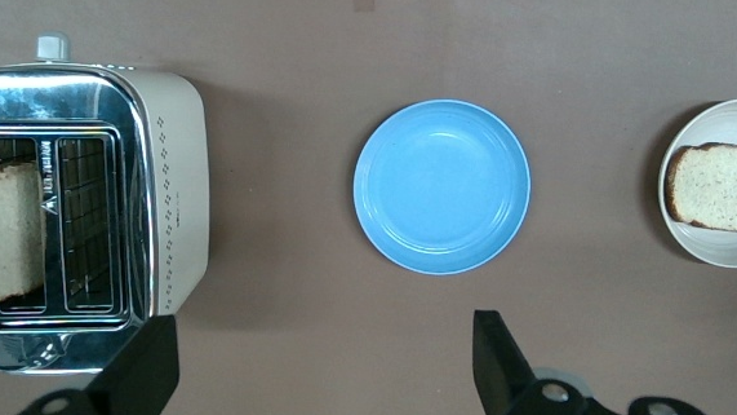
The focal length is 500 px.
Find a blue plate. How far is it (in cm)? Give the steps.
Location: (440, 180)
Opposite edges: (354, 186), (529, 186)
Apparent size = 529 - 354 = 175 px
Actual size ≈ 19.8 cm
Depth = focal length * actual size / apparent size = 500 * 19.8 / 175 = 56.6 cm
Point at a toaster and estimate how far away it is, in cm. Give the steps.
Location: (114, 135)
Opposite edges: (74, 64), (86, 371)
Apparent size = sqrt((86 - 74)^2 + (371 - 64)^2) = 307 px
Actual size ≈ 24.8 cm
Depth = focal length * actual size / apparent size = 500 * 24.8 / 307 = 40.4 cm
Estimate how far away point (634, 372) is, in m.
0.612
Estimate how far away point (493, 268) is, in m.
0.591
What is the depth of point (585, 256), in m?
0.595
